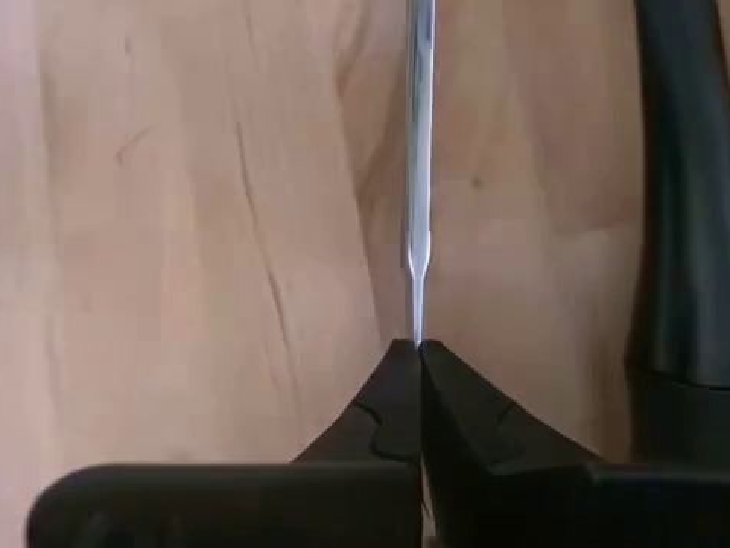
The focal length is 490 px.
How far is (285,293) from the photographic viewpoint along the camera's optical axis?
12.8 centimetres

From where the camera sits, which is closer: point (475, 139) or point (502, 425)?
point (502, 425)

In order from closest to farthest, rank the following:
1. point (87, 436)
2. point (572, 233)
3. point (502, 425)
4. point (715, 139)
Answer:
1. point (502, 425)
2. point (715, 139)
3. point (572, 233)
4. point (87, 436)

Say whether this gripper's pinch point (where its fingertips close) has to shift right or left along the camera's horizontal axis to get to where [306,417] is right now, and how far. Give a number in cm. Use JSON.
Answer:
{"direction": "left", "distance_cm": 2.8}

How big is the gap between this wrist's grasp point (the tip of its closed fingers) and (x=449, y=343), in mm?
12

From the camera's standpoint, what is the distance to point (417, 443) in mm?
62

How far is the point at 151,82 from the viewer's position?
14.4 centimetres

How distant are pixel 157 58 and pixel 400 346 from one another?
0.113 m

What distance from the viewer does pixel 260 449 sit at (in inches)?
4.91

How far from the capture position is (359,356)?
0.122m

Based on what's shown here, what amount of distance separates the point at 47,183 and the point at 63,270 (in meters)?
0.027

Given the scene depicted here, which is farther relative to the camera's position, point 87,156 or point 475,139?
point 87,156

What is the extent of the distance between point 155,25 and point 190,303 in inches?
3.31

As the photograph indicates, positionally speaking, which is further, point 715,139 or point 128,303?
point 128,303

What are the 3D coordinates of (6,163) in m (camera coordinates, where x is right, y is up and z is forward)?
(-0.110, 0.034, 0.152)

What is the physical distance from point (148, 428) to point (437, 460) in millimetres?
87

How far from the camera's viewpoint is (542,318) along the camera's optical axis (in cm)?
11.4

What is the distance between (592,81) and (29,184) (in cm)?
16.1

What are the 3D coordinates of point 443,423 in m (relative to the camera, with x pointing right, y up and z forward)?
(0.012, -0.024, 0.077)

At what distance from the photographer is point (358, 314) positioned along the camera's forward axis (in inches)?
4.86

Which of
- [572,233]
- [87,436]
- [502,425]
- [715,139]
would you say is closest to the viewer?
[502,425]

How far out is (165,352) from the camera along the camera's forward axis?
0.438 feet

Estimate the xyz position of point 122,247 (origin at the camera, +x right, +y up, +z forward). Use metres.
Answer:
(-0.069, 0.008, 0.140)

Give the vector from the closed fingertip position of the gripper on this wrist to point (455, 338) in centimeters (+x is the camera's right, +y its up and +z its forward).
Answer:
(0.9, 0.3, 0.9)

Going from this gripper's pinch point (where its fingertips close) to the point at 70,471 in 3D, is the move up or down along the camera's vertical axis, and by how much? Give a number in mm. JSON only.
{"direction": "down", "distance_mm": 35}

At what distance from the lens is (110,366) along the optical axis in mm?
136

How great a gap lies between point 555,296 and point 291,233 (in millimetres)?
68
